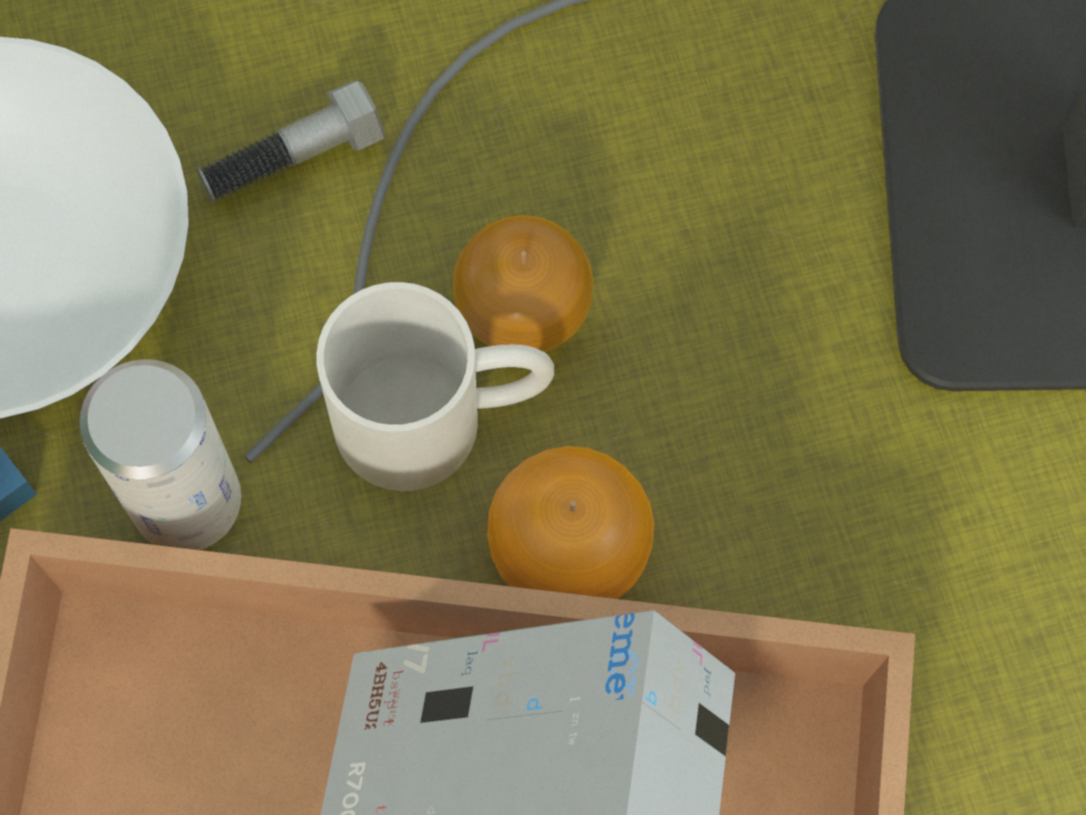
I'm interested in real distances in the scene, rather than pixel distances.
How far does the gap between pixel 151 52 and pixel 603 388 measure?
0.960 ft

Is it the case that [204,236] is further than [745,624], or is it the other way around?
[204,236]

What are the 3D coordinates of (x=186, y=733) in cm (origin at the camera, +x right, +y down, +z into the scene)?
(-16.4, 15.0, 99.1)

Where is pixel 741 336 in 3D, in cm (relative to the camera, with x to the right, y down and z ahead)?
(9.8, -3.5, 105.9)

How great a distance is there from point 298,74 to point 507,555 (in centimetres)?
29.2

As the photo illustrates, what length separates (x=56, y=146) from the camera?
1.072m

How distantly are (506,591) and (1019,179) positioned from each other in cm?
34.9

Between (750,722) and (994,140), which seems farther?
(994,140)

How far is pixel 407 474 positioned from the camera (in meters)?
1.005

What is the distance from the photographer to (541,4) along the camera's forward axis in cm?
111.4

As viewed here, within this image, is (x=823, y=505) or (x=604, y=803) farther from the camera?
(x=823, y=505)

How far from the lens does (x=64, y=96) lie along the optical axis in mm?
1061

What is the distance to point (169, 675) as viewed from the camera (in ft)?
3.277

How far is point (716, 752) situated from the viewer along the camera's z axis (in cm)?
86.1

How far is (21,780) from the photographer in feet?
3.191

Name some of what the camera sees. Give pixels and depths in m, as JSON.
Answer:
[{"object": "mug", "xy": [409, 379], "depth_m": 1.045}]

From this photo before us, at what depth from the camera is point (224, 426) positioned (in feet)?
3.412

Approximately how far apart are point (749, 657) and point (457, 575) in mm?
146
